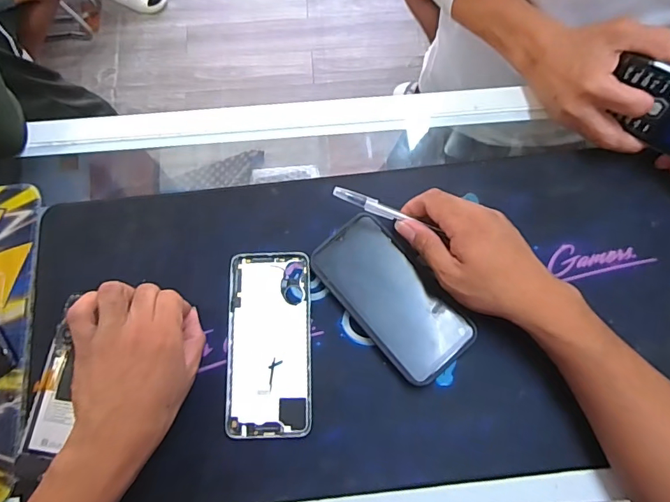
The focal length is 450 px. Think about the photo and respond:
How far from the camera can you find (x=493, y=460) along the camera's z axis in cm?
39.8

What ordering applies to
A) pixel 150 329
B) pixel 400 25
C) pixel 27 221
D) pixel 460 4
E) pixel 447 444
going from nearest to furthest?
pixel 150 329, pixel 447 444, pixel 27 221, pixel 460 4, pixel 400 25

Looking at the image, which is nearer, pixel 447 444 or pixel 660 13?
pixel 447 444

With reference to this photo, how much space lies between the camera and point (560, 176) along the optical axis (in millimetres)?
470

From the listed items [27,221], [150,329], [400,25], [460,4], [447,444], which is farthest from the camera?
[400,25]

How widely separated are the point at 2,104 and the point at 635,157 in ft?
2.10

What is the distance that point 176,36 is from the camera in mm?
1851

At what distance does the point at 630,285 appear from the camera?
17.24 inches

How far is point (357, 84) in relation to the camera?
180.1 centimetres

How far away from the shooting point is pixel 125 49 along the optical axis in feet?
5.94

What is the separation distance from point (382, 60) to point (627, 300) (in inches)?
62.30

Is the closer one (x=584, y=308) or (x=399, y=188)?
(x=584, y=308)

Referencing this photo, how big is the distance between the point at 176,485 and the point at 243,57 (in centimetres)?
175.7

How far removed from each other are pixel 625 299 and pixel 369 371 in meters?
0.25

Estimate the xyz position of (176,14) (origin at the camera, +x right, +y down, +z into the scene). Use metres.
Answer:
(-0.659, -0.981, 1.870)

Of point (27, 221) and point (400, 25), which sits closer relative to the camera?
point (27, 221)

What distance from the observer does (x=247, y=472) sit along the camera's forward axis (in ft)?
1.28

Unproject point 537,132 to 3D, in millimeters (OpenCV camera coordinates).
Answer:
(321, -189, 717)

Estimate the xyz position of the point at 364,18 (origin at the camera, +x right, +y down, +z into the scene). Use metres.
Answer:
(0.121, -0.935, 1.805)

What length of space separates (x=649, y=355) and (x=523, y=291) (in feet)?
0.52

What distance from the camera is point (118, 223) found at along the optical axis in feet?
1.48

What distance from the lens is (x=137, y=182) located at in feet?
3.01

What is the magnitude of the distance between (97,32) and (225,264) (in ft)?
6.09
